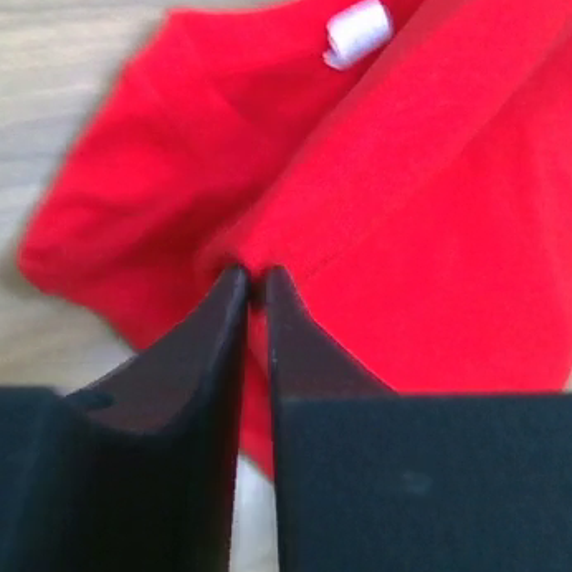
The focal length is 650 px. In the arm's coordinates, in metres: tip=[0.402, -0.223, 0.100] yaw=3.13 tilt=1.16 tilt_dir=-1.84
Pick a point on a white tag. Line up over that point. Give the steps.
White tag: pixel (361, 28)
Spot straight below the gripper: (151, 296)
Error right in the image ≈ 0.080 m
Error up in the image ≈ 0.109 m
Image right, in the arm's axes = (cos(yaw), sin(yaw)) = (cos(3.13), sin(3.13)) = (-1.000, 0.012)
Image up, in the arm's axes = (-sin(yaw), cos(yaw)) = (-0.012, -1.000)
Move = error right × image right + error up × image up = 0.080 × (-1.000, 0.012) + 0.109 × (-0.012, -1.000) = (-0.081, -0.108) m
New position = tip + move = (0.402, -0.223) + (-0.081, -0.108) = (0.321, -0.331) m
Distance to move = √((-0.081)² + (-0.108)²) = 0.135 m
Lined up before the move (within 0.02 m)? 0.135 ≥ 0.02, so no
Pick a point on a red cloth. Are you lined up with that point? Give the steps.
Red cloth: pixel (452, 194)
Spot straight below the gripper: (151, 296)
Error right in the image ≈ 0.137 m
Error up in the image ≈ 0.050 m
Image right, in the arm's axes = (cos(yaw), sin(yaw)) = (cos(3.13), sin(3.13)) = (-1.000, 0.012)
Image up, in the arm's axes = (-sin(yaw), cos(yaw)) = (-0.012, -1.000)
Move = error right × image right + error up × image up = 0.137 × (-1.000, 0.012) + 0.050 × (-0.012, -1.000) = (-0.138, -0.048) m
New position = tip + move = (0.402, -0.223) + (-0.138, -0.048) = (0.264, -0.271) m
Distance to move = √((-0.138)² + (-0.048)²) = 0.146 m
Lined up (within 0.02 m)? 0.146 ≥ 0.02, so no
